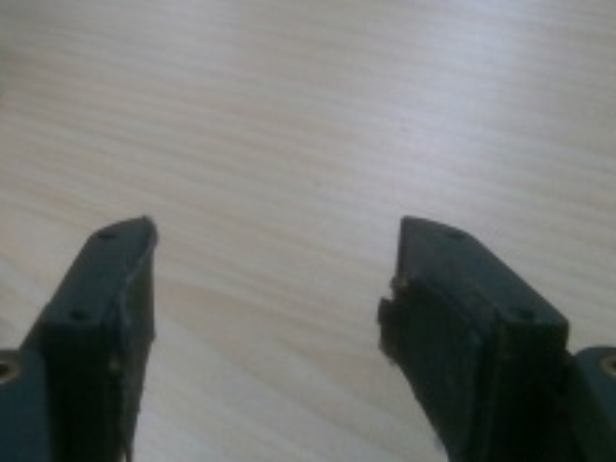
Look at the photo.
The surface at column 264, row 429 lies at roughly 15 cm from the camera.
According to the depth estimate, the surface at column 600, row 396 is 7 cm from the camera.
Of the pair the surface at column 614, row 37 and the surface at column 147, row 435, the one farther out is the surface at column 614, row 37.
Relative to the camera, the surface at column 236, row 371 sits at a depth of 16 cm.
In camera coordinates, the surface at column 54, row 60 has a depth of 28 cm.
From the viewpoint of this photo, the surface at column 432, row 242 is 9 cm away.
